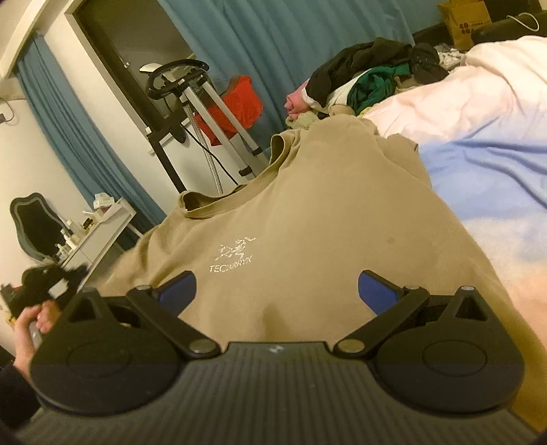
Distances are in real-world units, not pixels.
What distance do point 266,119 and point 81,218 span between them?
1472 millimetres

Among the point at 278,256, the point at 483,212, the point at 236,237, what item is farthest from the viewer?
the point at 236,237

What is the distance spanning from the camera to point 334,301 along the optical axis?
18.1 centimetres

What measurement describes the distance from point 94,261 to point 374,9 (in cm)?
206.0

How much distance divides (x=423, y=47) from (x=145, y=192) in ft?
6.184

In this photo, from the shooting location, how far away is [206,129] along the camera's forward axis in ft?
3.157

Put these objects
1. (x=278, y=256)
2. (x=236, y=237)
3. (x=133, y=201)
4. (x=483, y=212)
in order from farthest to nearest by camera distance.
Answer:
(x=133, y=201) > (x=236, y=237) > (x=278, y=256) > (x=483, y=212)

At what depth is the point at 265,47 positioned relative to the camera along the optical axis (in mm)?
1136

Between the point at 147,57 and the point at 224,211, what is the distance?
1626 mm

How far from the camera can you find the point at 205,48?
3.622 ft

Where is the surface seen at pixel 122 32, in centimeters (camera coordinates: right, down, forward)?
(-110.4, -128.1, 120.0)

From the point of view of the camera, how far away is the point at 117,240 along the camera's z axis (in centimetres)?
162.3

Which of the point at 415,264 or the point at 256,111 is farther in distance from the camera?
the point at 256,111

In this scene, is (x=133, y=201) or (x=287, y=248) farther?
(x=133, y=201)

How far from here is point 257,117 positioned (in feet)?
3.321

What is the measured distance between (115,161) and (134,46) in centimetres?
84.6

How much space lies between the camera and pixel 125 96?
1427mm

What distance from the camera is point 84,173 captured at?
147.7cm

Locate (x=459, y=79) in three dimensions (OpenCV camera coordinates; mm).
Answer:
(303, -224, 300)

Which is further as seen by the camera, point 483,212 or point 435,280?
point 483,212

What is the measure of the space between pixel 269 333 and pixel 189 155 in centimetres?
154.8

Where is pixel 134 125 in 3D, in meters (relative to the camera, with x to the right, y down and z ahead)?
(-0.970, -0.590, 1.445)

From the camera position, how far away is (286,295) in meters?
0.210
